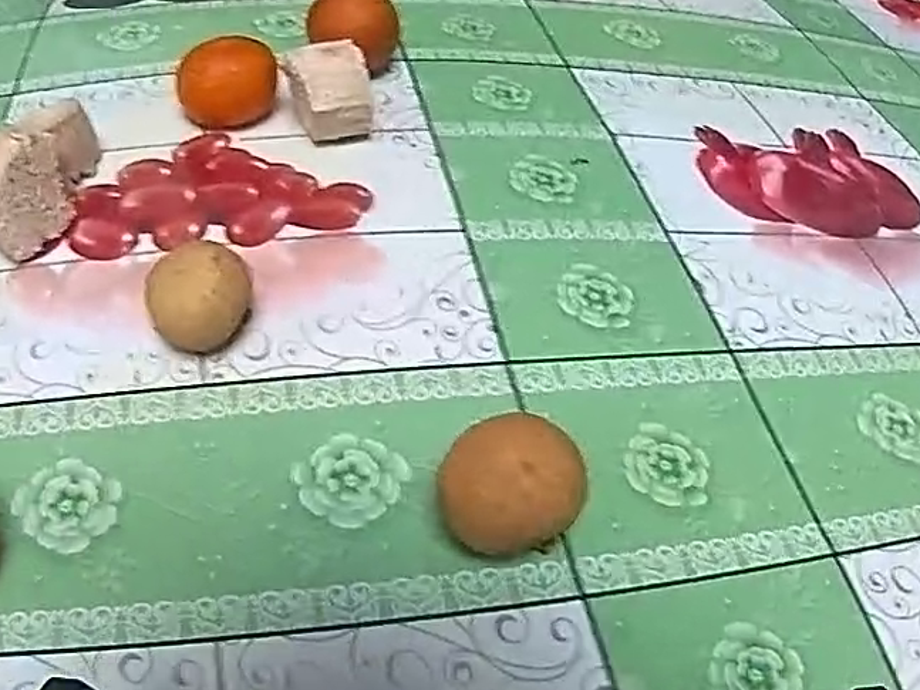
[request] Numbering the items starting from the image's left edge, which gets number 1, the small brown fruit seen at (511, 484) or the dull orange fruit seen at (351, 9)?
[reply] The dull orange fruit.
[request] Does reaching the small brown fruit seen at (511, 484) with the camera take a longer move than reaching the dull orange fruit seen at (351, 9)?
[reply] No.
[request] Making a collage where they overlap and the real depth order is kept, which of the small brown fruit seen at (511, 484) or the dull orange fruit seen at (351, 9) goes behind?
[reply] The dull orange fruit.
